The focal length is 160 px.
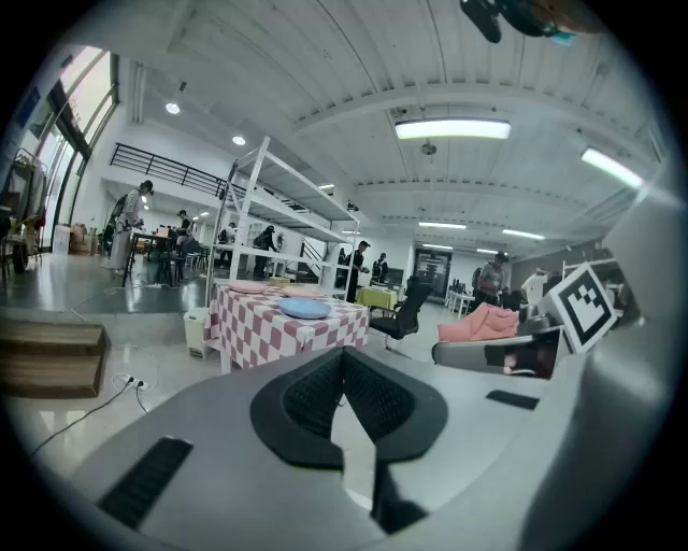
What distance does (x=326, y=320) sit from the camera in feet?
2.179

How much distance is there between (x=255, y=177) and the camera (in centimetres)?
110.3

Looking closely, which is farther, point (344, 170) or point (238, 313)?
point (344, 170)

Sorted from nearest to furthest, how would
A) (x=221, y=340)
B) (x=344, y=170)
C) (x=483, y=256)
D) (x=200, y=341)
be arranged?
(x=221, y=340), (x=200, y=341), (x=344, y=170), (x=483, y=256)

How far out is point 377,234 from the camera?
5.829 metres

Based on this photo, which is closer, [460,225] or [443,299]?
[460,225]

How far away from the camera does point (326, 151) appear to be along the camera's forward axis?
2.426 m

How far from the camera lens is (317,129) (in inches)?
75.51

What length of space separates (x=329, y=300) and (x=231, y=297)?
59.2cm

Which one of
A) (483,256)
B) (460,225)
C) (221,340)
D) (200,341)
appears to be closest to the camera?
(221,340)

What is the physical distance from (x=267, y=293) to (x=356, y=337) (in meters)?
0.611

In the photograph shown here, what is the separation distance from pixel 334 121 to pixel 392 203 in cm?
295.9

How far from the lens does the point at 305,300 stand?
2.700ft

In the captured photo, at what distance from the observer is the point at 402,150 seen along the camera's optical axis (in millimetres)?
2085

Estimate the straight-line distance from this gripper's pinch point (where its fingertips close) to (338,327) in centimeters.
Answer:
63.0

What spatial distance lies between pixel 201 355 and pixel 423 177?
4.078 metres

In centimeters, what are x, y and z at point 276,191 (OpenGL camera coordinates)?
(-86.2, 104.5, -194.2)

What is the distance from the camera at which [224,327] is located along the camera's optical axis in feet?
2.634

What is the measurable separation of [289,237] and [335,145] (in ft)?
10.456

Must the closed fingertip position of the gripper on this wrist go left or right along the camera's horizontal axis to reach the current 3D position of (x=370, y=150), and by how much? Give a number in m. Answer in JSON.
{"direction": "right", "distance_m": 0.450}

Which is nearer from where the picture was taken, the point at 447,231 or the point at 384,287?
the point at 384,287

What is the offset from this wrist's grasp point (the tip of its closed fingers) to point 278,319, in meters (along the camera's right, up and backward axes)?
(-0.245, -0.132, -0.463)

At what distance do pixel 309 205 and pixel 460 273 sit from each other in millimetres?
5513

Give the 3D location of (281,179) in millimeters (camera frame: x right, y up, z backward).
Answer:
(-679, 1013, -1612)

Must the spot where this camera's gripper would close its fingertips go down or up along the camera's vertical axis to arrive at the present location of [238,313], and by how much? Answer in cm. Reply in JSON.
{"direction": "down", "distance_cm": 16.7}

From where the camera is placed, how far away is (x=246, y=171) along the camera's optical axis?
1.470 meters

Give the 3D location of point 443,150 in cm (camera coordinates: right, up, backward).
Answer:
(147.0, 173.9, -180.5)
